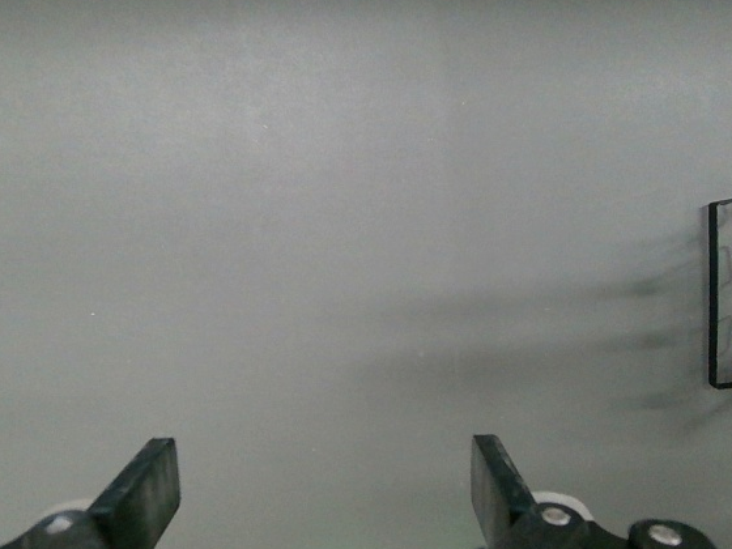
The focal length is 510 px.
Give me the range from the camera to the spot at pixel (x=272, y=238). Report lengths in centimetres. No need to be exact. That's 59 centimetres.
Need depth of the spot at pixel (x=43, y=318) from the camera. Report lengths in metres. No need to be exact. Estimated at 0.60 metres.
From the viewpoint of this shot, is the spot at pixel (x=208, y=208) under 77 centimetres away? yes
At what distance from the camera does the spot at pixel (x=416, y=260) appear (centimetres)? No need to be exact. That's 59 centimetres.
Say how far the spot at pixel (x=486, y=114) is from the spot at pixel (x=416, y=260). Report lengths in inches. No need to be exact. They're about 7 inches apart.
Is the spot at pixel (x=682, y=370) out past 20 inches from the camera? yes
